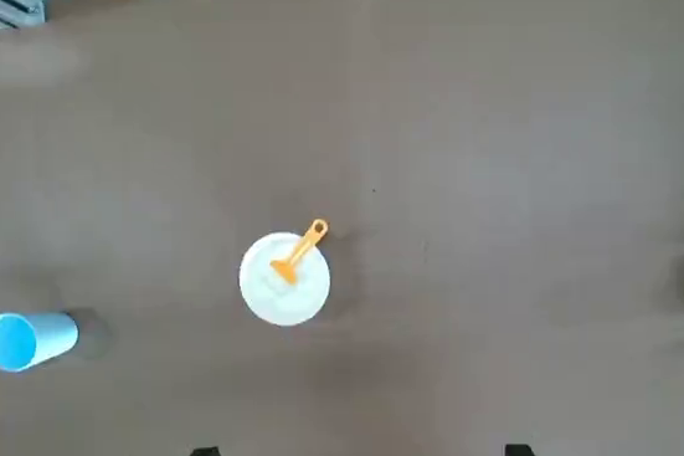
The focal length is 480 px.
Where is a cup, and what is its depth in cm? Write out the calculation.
Pixel: (29, 339)
Opposite edges: (36, 313), (36, 364)
Span in the image = 364 - 313 = 51 px
True span ≈ 6.7 cm
Distance from the camera = focal length · true span / span in the image = 480 · 6.7 / 51 = 63.1 cm
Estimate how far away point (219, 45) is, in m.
0.638
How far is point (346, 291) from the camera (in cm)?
66.1
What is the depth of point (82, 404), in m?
0.714
